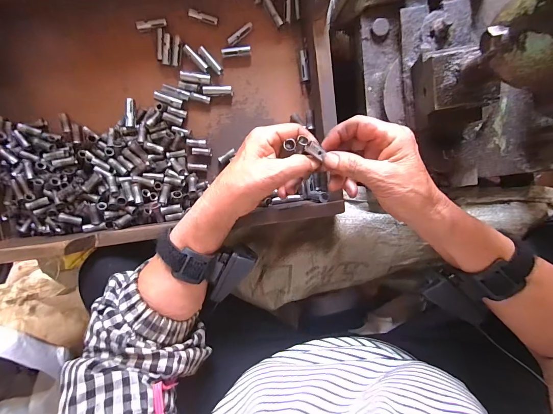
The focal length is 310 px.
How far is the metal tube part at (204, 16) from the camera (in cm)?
37.6
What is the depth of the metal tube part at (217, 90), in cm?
38.9
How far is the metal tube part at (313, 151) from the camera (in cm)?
29.9
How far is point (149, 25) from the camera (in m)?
0.37
